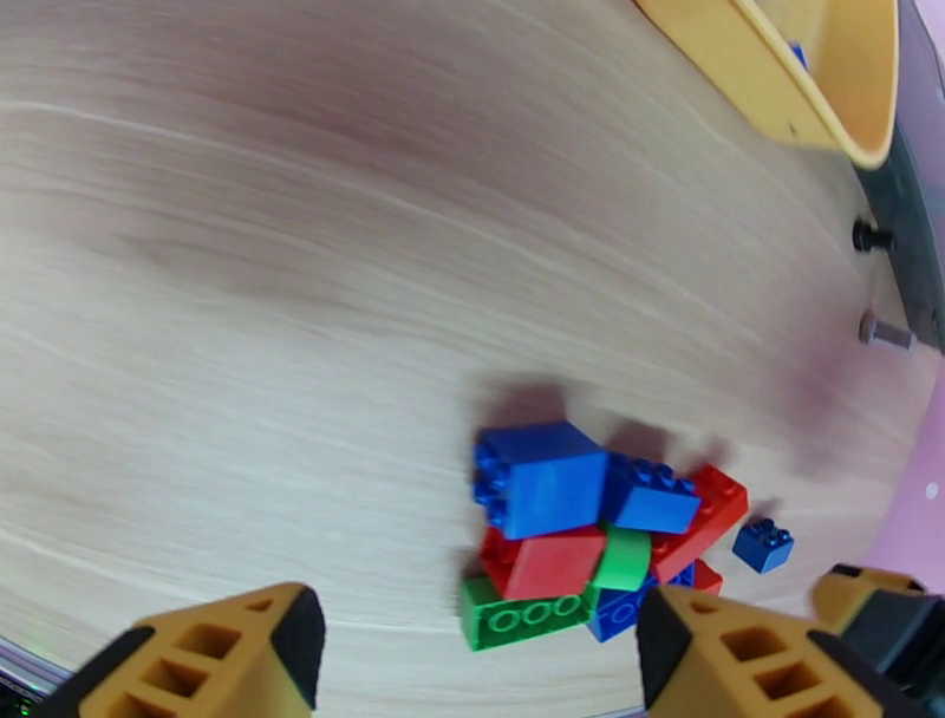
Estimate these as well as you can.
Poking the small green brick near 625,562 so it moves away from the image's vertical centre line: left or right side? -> left
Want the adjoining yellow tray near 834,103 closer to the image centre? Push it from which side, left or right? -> right
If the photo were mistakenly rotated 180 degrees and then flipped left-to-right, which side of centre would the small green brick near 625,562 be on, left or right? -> right
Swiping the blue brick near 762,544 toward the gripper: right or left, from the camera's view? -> left
